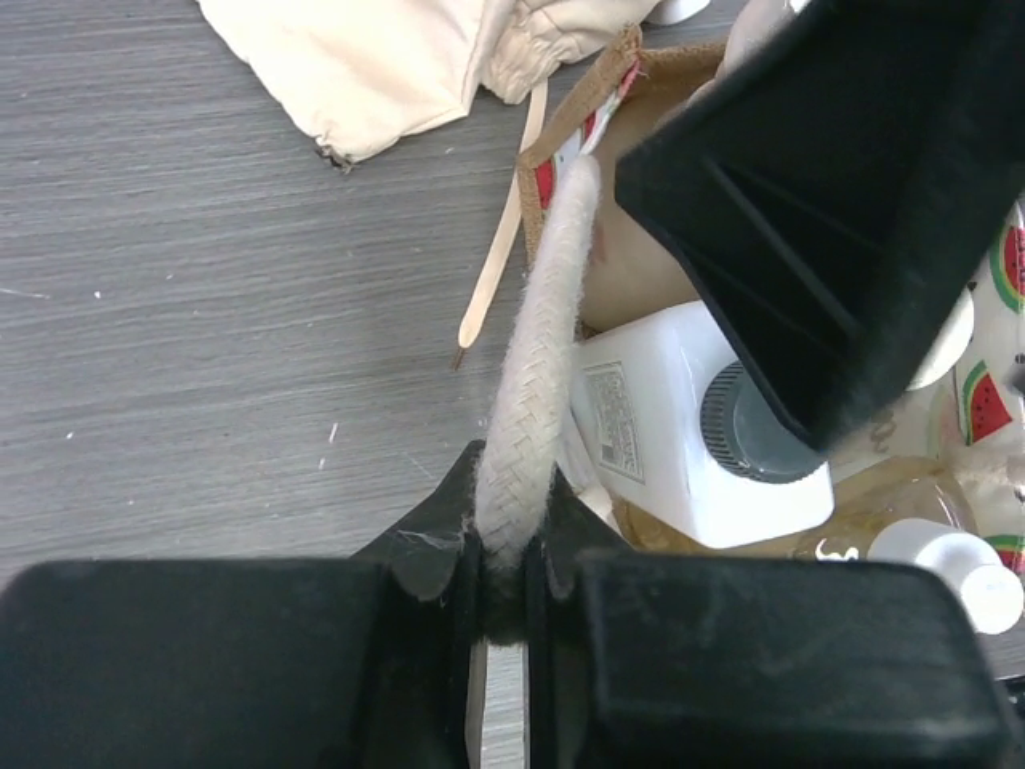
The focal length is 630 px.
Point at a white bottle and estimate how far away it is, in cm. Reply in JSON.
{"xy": [681, 433], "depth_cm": 17.9}
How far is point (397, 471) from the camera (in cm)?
33.3
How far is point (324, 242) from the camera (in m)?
0.330
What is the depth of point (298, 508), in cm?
32.7
